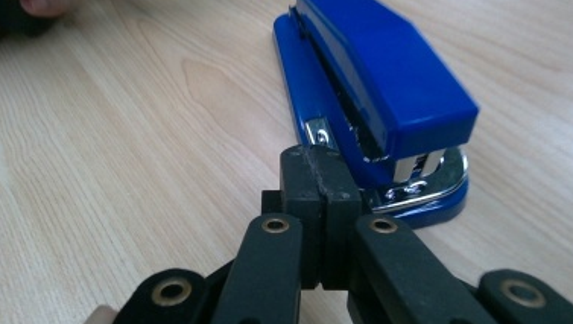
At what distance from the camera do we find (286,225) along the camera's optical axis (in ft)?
0.233

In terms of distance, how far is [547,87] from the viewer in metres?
0.157

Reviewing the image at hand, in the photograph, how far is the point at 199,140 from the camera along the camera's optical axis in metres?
0.158

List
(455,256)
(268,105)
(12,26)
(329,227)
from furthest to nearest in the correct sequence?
(12,26) > (268,105) > (455,256) > (329,227)

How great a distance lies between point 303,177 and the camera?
85mm

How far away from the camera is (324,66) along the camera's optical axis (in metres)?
0.151

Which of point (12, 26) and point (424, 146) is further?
point (12, 26)

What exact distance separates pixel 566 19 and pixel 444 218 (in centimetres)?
14.9

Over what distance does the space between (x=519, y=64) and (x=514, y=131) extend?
0.045m

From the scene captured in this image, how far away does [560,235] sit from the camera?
0.394 ft

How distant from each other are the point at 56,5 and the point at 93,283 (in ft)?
0.560

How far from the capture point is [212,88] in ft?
0.577

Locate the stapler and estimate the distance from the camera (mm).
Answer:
(386, 73), 97 mm

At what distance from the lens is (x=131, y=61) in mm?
195

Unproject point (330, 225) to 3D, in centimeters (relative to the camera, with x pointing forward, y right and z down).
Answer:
(7.6, 1.0, 1.5)

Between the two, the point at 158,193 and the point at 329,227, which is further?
the point at 158,193

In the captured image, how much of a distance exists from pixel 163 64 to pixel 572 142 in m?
0.205

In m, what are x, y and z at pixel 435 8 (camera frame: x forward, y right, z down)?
(0.196, 0.089, -0.092)
